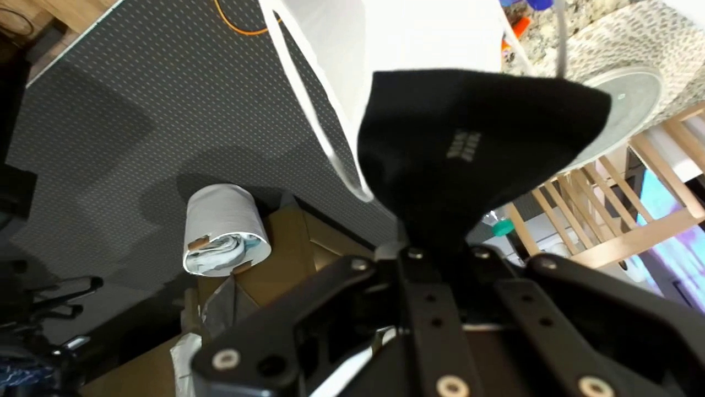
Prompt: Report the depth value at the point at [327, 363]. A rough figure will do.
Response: 0.1 m

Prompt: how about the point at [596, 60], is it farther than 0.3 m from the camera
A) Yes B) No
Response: A)

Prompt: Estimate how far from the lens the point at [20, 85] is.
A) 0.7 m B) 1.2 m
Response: B)

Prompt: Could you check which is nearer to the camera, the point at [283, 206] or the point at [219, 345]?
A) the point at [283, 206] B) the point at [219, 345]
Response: B)

